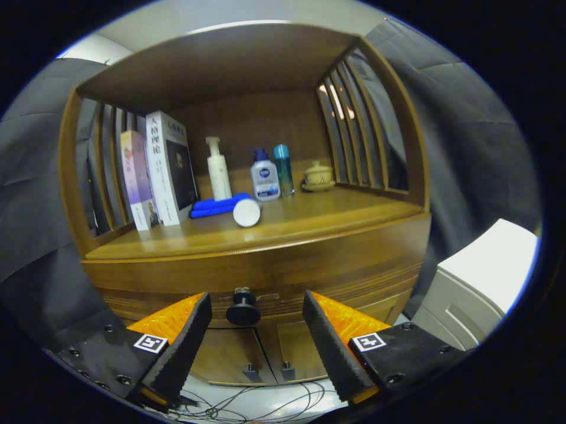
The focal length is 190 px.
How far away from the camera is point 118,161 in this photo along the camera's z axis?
294mm

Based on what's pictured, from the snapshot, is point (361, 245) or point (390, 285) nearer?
point (361, 245)

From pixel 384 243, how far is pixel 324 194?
248 mm

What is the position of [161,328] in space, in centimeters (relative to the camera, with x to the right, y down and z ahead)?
(-6.6, 7.6, 7.3)

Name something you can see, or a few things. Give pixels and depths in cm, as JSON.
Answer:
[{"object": "countertop", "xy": [326, 226], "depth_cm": 22.2}, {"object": "white pump bottle", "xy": [218, 171], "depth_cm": 41.8}, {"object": "lidded cup", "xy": [318, 175], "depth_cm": 46.1}, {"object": "smaller pump bottle", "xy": [265, 176], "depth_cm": 43.0}, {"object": "white jar", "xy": [246, 213], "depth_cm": 25.4}, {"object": "drawer knob", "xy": [243, 309], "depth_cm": 14.7}]

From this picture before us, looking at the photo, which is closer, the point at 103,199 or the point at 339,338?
the point at 339,338

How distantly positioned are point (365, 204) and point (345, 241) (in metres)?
0.130

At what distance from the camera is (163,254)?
19.5cm

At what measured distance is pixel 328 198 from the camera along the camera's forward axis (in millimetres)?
396

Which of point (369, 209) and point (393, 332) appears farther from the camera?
point (369, 209)

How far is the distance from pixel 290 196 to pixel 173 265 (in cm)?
33.3

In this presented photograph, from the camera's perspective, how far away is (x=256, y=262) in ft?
0.657

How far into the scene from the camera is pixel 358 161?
0.406 meters

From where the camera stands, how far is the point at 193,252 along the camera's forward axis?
0.653 ft

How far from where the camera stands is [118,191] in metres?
0.298

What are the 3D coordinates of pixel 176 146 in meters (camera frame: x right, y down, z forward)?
(-0.232, -0.172, 0.361)

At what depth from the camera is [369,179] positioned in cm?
37.5

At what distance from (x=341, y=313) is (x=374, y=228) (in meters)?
0.136
